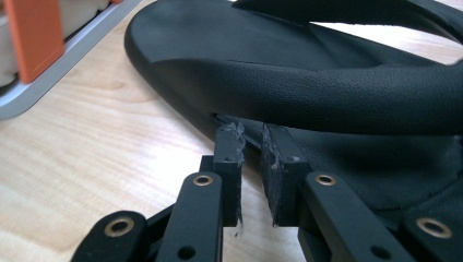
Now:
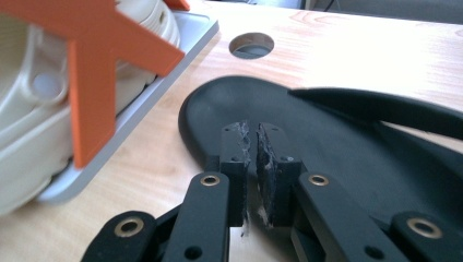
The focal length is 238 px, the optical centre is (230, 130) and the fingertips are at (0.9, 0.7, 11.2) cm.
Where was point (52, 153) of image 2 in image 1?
out of view
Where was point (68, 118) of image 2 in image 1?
[6, 28]
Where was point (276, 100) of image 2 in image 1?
[221, 13]
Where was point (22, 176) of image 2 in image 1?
out of view
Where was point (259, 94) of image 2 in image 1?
[205, 9]
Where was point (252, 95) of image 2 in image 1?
[199, 10]
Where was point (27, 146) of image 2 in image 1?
out of view
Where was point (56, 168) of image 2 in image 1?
[1, 81]
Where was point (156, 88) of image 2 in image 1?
[109, 15]
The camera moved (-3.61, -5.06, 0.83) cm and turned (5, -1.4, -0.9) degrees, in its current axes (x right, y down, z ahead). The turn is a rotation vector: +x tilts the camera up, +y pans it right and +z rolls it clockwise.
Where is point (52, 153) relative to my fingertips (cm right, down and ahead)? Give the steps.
In image 1: out of view, so can't triangulate
Depth by eye: about 16.3 cm
Right of the camera = (x - centre x) * depth / focal length = (52 - 230) * 16.3 / 238 = -12.2 cm
Down from the camera = (y - centre y) * depth / focal length = (153 - 130) * 16.3 / 238 = 1.6 cm
From the fingertips = (right, down, depth) - fingertips = (-12.2, 1.6, 16.3) - (0.9, 0.7, 11.2) = (-13.1, 0.9, 5.1) cm
Would closing now pinch that exact spot? no
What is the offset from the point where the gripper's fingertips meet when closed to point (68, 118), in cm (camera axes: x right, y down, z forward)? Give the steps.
In image 1: (6, 28)
Lens distortion: small
With the camera's turn undone = (6, 28) rotated by (-5, 1.4, 0.9) degrees = (25, 50)
Shift in y = 50 - 118 = -68 px
Pixels from centre = 50 - 130 = -80 px
Depth = (focal length * move down - pixels from centre * move ahead) / shift = (238 * (-5.06) - (-80) * 0.83) / (-68) = (-1204.28 - (-66.4)) / (-68) = -1137.88 / (-68) = 16.7 cm
Right of the camera: about -11.6 cm
Down from the camera: about -0.9 cm
From the fingertips = (right, down, depth) - fingertips = (-11.6, -0.9, 16.7) - (0.9, 0.7, 11.2) = (-12.5, -1.6, 5.5) cm
Would closing now pinch that exact spot? no
